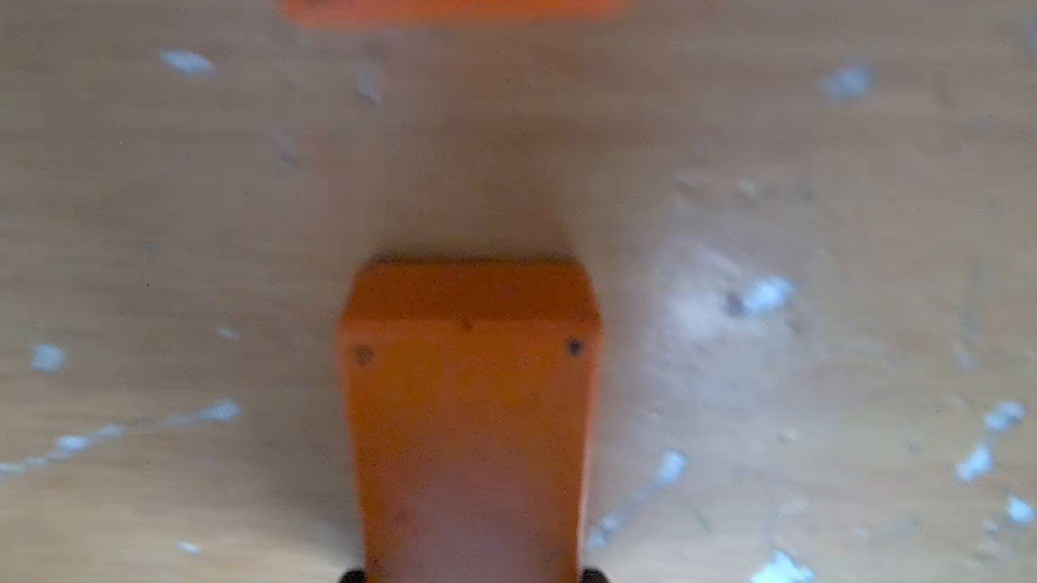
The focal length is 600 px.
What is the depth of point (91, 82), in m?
0.065
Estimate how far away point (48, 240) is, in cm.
7.5
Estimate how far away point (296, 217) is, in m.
0.072
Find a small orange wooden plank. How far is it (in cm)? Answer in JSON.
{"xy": [469, 347], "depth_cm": 6.6}
